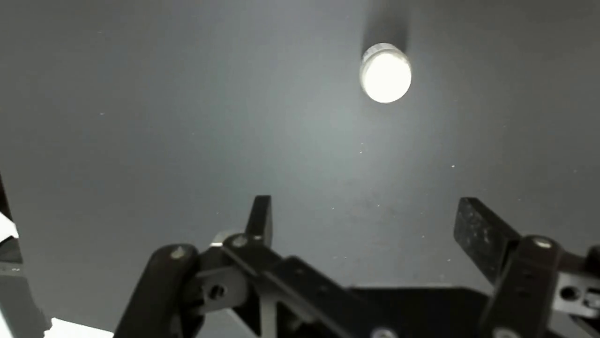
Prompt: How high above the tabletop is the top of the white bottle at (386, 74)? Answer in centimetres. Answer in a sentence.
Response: The top of the white bottle at (386, 74) is 10.5 centimetres above the tabletop.

